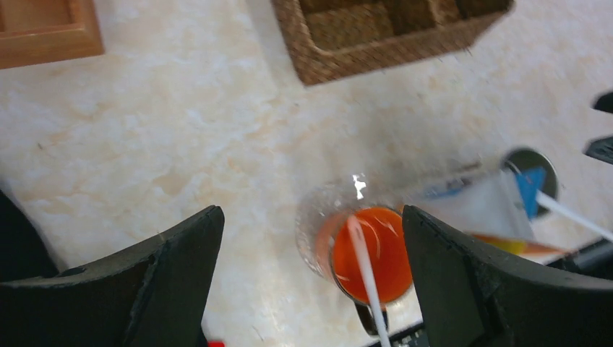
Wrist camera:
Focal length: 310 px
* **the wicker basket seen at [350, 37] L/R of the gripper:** Right
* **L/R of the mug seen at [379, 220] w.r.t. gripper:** Right
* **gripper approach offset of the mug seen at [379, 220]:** 7.9 centimetres
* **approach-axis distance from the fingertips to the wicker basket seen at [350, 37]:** 31.5 centimetres
